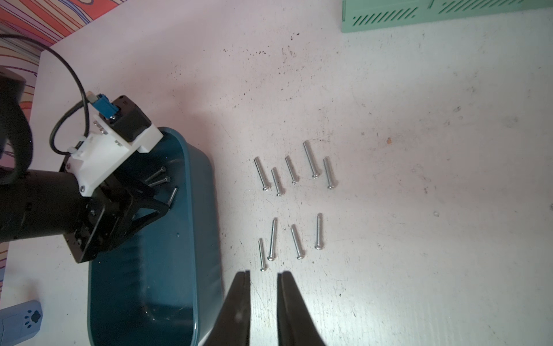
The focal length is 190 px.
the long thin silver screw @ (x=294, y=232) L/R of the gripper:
right
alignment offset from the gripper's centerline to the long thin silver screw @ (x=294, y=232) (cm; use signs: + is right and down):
3, 7
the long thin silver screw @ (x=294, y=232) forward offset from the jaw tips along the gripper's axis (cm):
11
